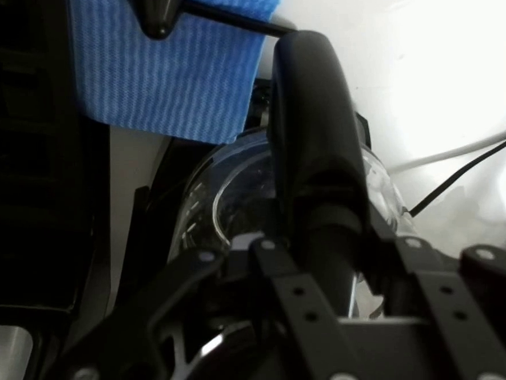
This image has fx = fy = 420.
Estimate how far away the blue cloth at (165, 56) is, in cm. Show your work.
Real span ≈ 11.8 cm
Edge pixels: (74, 56), (259, 56)
Span in the image = 259 − 74 = 185 px
Distance from the camera = focal length × real span ÷ span in the image = 420 × 11.8 ÷ 185 = 26.8 cm
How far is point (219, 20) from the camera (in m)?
0.26
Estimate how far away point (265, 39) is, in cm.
28.3
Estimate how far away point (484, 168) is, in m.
0.37
